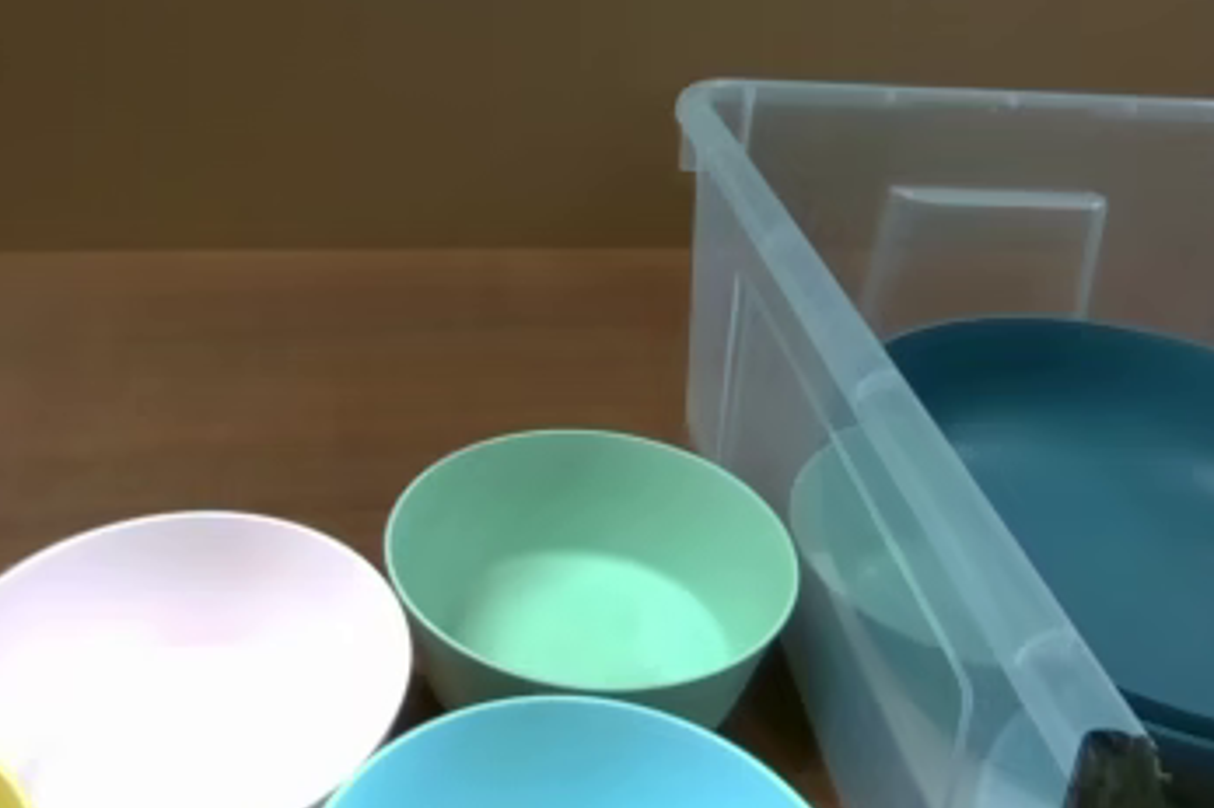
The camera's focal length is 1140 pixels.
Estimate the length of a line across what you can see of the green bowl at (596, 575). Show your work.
True size ≈ 11.7 cm
Opposite edges: (388, 557), (796, 590)
Size in the image = √((796 - 388)² + (590 - 557)²) = 409 px
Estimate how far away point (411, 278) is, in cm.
58.8
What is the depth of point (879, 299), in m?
0.47
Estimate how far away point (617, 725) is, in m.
0.27
